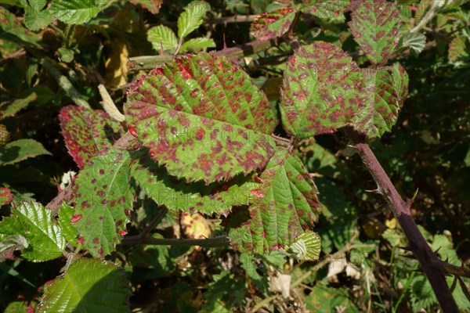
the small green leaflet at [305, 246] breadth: 1.4 centimeters.
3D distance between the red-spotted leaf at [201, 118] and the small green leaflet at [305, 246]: 8.9 centimeters.
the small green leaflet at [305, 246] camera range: 34.6 centimeters.
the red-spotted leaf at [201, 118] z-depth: 30.6 centimeters.
